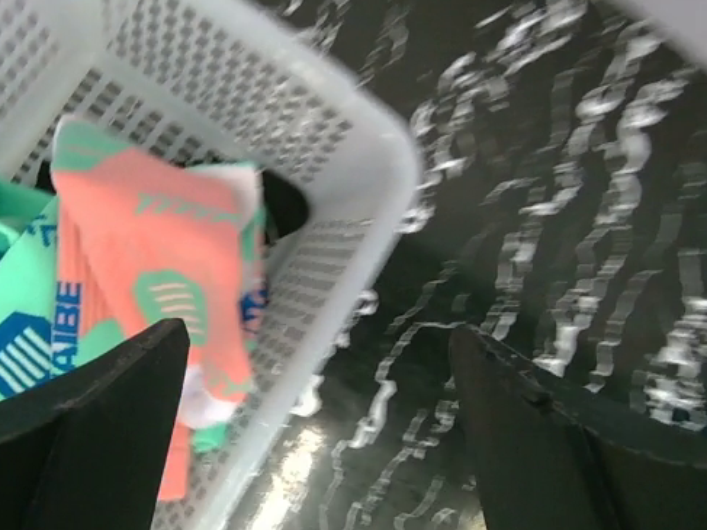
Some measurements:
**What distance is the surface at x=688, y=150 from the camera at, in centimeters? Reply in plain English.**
The depth at the surface at x=688, y=150 is 49.0 cm.

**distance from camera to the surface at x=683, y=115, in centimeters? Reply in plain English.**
The distance from the camera to the surface at x=683, y=115 is 49.2 cm.

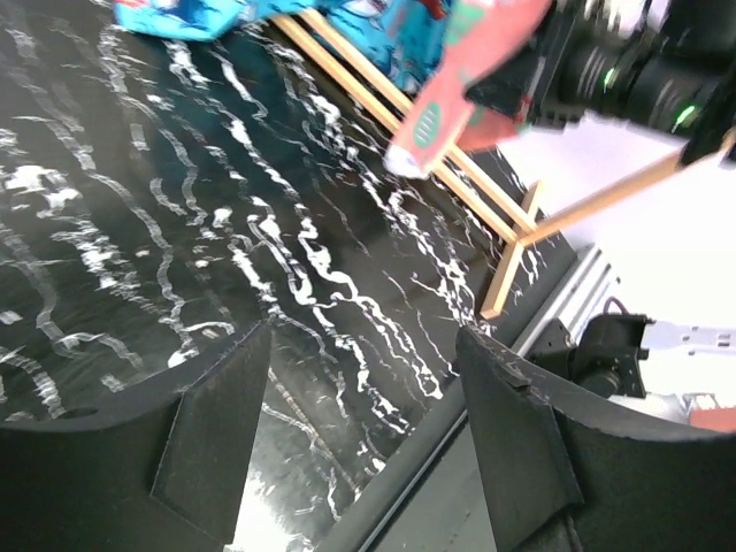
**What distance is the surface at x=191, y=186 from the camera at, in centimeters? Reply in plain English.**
The depth at the surface at x=191, y=186 is 42.2 cm.

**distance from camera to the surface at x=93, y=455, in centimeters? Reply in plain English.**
The distance from the camera to the surface at x=93, y=455 is 5.3 cm.

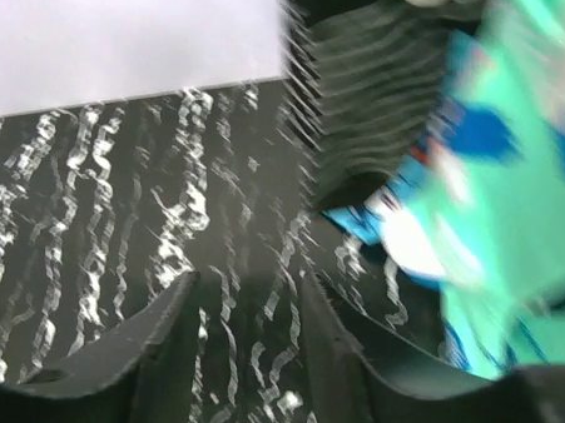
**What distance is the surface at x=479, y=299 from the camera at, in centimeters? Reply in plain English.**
The depth at the surface at x=479, y=299 is 29.5 cm.

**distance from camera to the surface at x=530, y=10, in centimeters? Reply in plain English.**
The distance from the camera to the surface at x=530, y=10 is 14.3 cm.

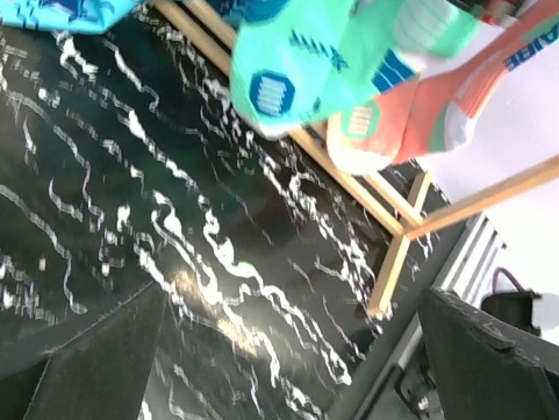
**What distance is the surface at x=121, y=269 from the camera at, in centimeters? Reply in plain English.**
The depth at the surface at x=121, y=269 is 40.3 cm.

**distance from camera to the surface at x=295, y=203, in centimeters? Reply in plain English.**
The distance from the camera to the surface at x=295, y=203 is 55.2 cm.

